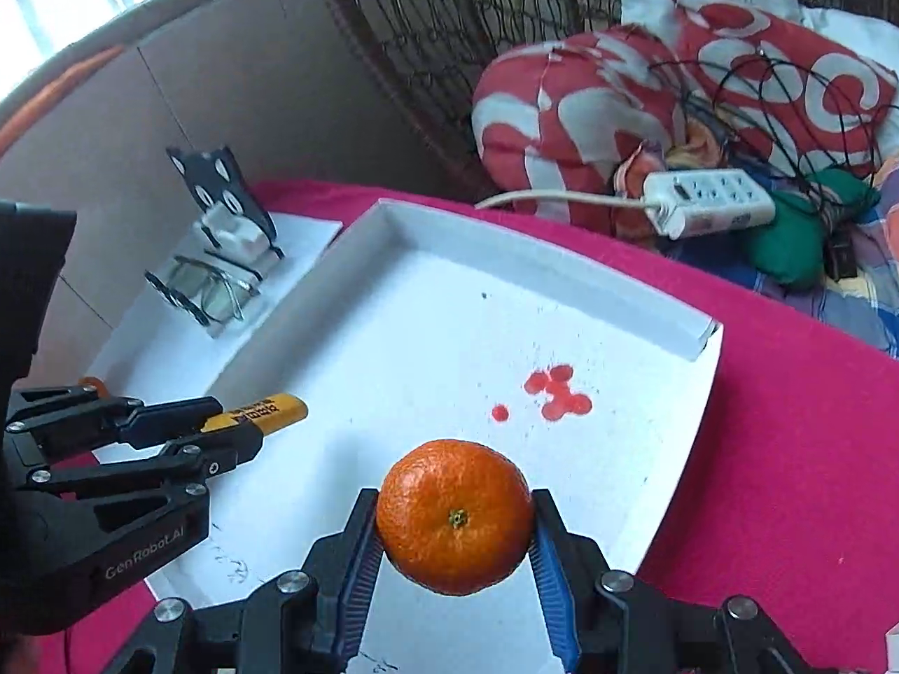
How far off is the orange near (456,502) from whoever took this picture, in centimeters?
It's about 9.9 centimeters away.
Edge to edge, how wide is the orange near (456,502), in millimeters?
39 millimeters or so.
